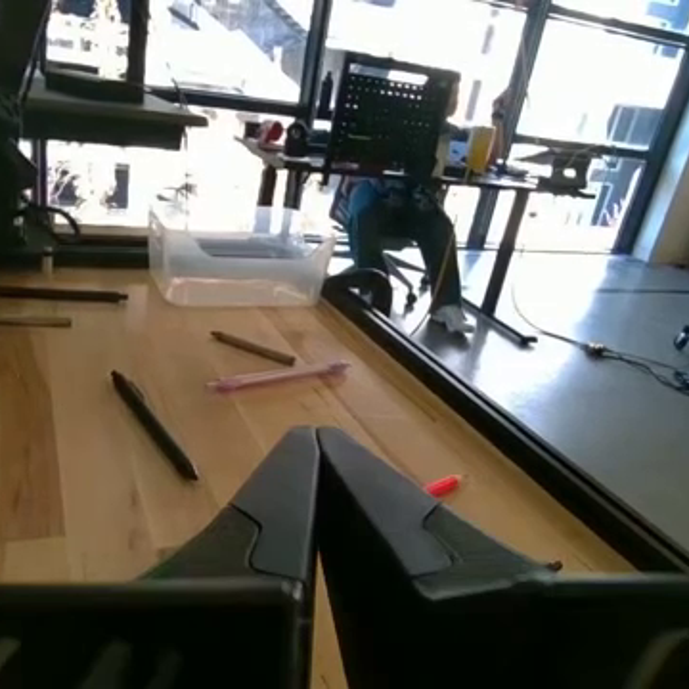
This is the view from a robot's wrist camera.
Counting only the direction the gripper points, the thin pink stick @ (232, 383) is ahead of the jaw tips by 37.1 cm.
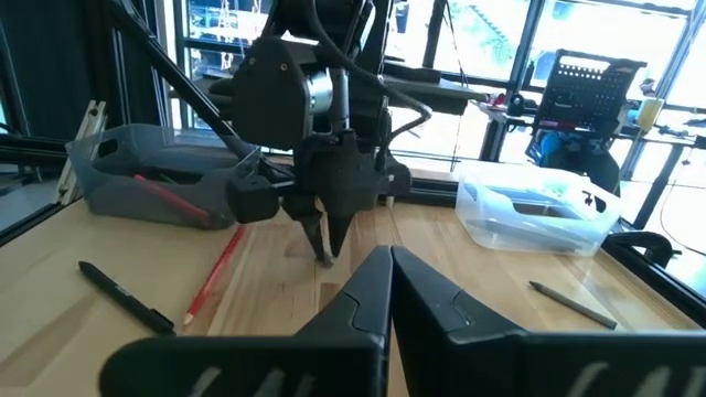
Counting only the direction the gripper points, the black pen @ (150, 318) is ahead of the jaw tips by 13.6 cm.
